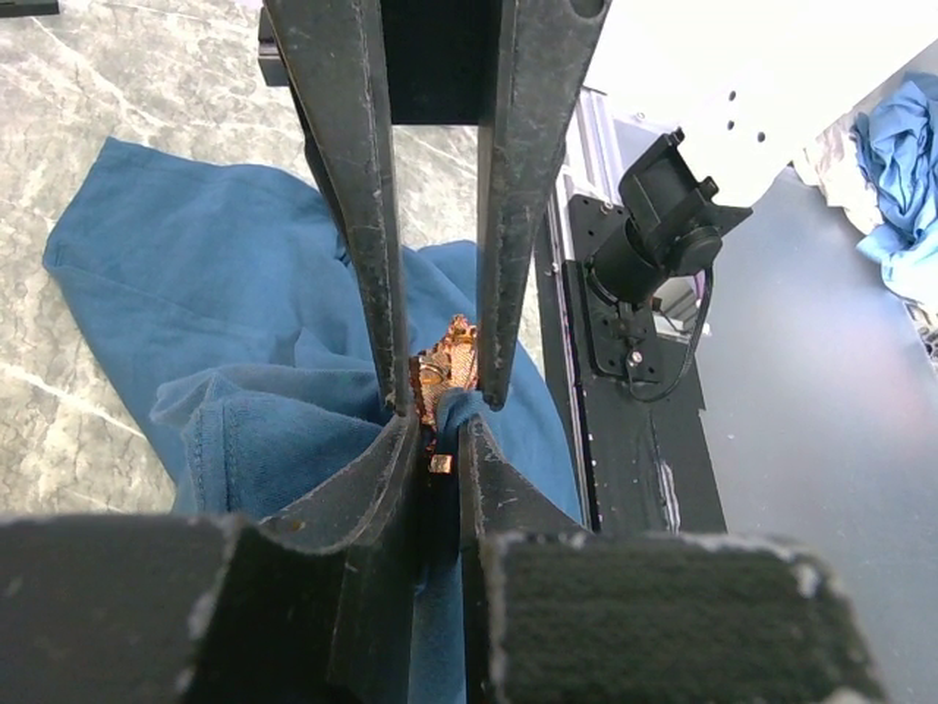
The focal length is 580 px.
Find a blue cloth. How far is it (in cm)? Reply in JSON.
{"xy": [897, 147], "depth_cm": 70.0}
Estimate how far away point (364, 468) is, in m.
0.101
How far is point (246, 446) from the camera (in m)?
0.132
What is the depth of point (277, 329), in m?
0.386
